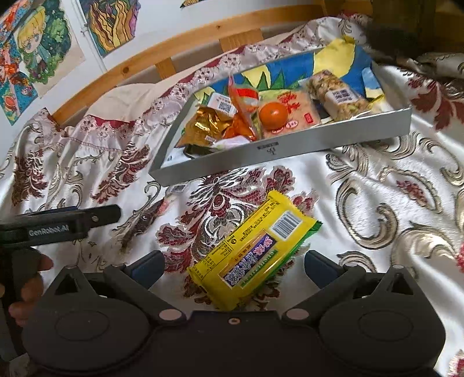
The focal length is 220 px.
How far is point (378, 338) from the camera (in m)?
0.038
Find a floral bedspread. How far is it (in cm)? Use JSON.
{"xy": [391, 162], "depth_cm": 19.5}
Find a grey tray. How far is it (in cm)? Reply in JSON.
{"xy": [290, 145], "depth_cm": 22.2}
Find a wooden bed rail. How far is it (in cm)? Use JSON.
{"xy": [174, 49], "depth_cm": 47.2}
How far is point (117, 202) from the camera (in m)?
0.312
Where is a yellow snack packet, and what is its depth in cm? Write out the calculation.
Pixel: (255, 249)
Endpoints: (206, 294), (297, 208)
Size in pixels = √((297 - 206)² + (294 - 208)²) = 125 px
Physical size ≈ 10.6 cm
Depth = focal length · physical size / size in pixels = 220 · 10.6 / 125 = 18.7 cm
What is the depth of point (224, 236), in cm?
19.4
